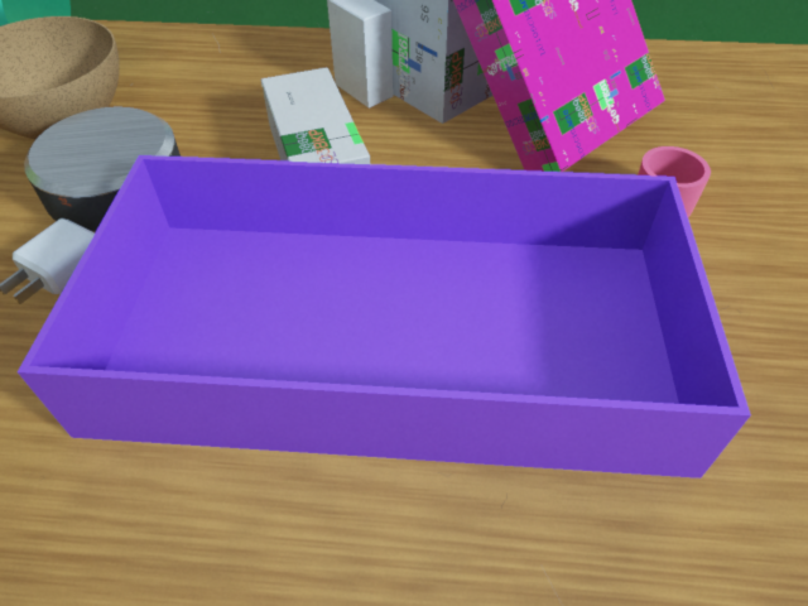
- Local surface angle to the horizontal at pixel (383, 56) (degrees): 90
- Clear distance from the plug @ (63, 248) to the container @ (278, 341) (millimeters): 24
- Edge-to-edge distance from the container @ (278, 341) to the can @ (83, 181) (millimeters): 10
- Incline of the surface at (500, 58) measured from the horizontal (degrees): 90
